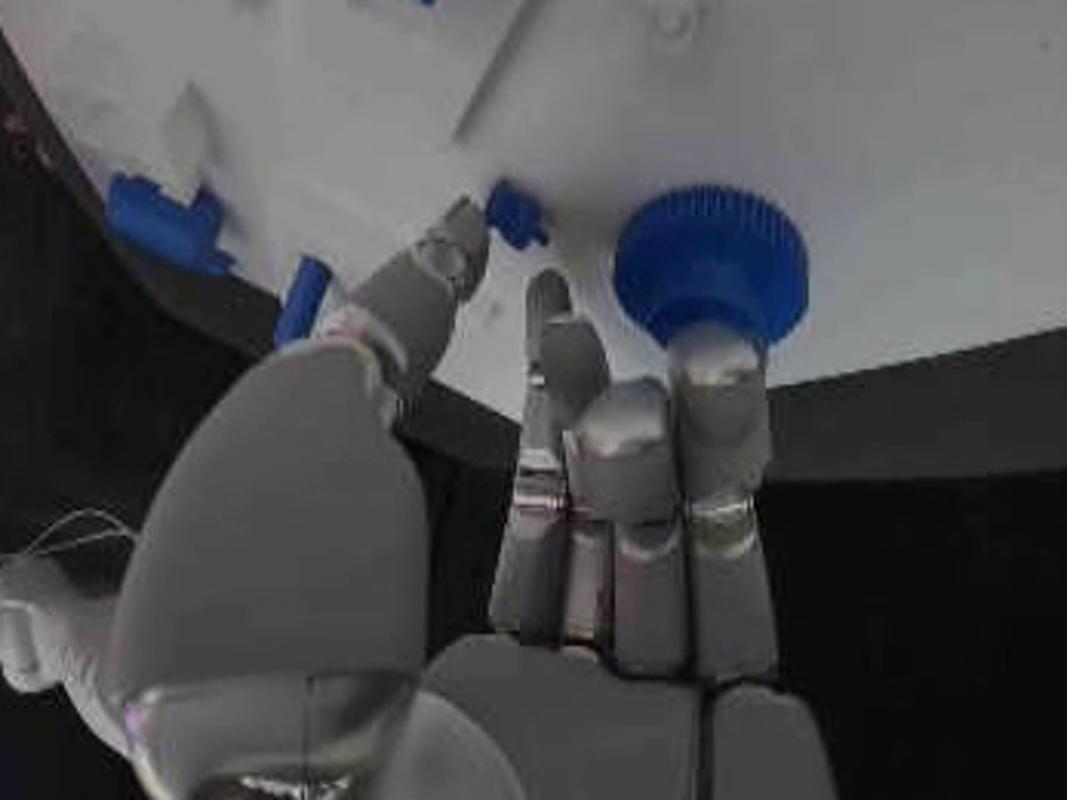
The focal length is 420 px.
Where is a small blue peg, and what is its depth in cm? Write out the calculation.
Position in the image: (521, 213)
Edge pixels: (491, 192), (544, 244)
Size in the image = √((544 - 491)² + (244 - 192)²) = 74 px
Actual size ≈ 2.0 cm
Distance = focal length · actual size / size in the image = 420 · 2.0 / 74 = 11.4 cm
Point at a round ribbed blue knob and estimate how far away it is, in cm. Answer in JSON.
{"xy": [708, 256], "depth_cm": 9.8}
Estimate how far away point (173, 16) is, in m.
0.091
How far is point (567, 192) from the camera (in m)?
0.118
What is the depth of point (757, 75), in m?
0.066
